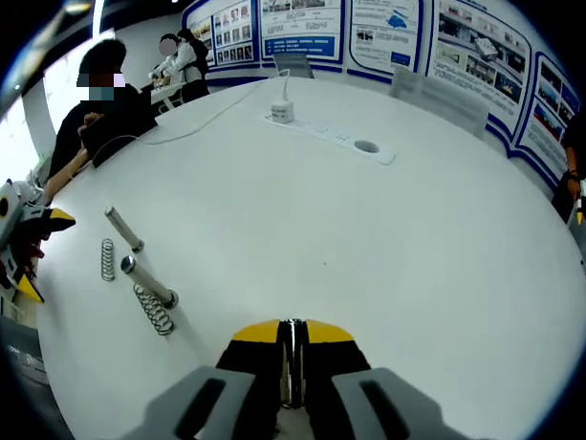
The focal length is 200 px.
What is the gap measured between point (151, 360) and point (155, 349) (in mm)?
10

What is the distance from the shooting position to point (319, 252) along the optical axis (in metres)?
0.164

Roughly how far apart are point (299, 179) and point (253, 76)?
3.008m

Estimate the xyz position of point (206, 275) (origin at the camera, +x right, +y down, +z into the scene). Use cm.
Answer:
(-7.1, 4.5, 14.8)

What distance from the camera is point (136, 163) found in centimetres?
29.5

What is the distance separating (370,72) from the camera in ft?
4.778

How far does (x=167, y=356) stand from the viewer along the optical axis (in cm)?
10.1

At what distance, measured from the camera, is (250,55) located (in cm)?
211.8

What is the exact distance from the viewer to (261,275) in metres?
0.150

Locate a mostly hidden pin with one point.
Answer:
(290, 372)

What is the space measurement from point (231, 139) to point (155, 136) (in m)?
0.252

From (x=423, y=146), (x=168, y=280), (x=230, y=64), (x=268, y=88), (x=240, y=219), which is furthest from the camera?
(x=230, y=64)

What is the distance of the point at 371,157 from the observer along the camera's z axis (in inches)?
10.63

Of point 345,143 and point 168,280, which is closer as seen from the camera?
point 168,280

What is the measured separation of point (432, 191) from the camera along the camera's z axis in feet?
0.729

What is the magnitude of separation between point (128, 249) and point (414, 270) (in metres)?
0.284

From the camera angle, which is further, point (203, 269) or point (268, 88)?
point (268, 88)

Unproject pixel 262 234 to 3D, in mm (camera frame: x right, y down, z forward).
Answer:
(-27, 13, 176)
